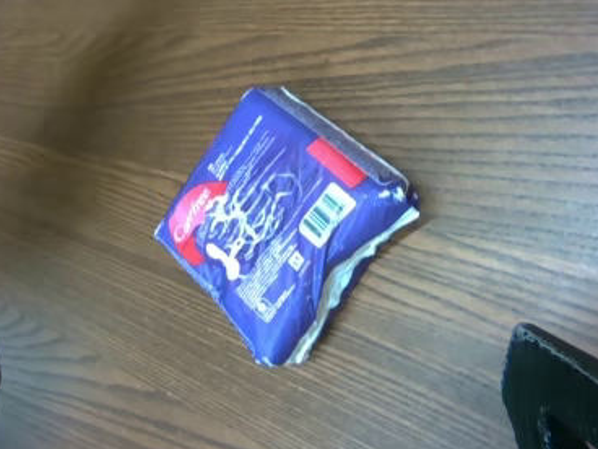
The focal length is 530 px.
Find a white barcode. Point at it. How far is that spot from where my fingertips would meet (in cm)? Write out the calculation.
Where the fingertips would meet: pixel (245, 352), depth ≈ 9.5 cm
White barcode: pixel (337, 202), depth ≈ 28.7 cm
Forward = object depth − fingertip depth = 28.7 − 9.5 = 19.2 cm
Right of the fingertips ≈ 4.9 cm
Down from the fingertips ≈ -1.1 cm
Total distance = √(forward² + right² + down²) = √(19.2² + 4.9² + (-1.1)²) = 19.8 cm
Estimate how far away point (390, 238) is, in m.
0.326
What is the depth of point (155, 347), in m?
0.410
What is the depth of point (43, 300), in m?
0.494
